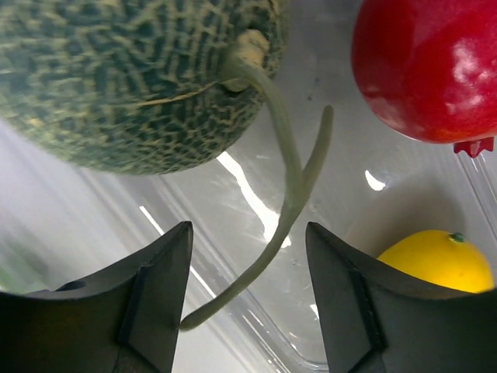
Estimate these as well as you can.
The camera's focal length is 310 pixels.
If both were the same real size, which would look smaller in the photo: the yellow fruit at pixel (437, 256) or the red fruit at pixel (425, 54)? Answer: The yellow fruit.
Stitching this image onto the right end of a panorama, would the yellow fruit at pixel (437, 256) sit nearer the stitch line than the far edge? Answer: No.
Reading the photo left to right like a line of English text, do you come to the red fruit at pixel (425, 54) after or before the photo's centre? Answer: After.
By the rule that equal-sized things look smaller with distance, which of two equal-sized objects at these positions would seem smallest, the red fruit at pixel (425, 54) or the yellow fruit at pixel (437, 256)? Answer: The yellow fruit.
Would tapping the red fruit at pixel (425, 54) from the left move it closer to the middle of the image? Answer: No.
